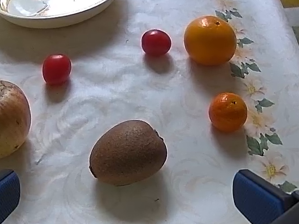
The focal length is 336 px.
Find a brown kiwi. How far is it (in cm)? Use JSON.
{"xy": [128, 152], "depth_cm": 25.3}
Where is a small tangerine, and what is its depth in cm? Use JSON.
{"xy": [228, 112], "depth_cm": 29.2}
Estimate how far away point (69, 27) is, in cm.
40.0
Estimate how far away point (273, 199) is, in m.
0.097
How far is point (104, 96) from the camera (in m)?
0.334
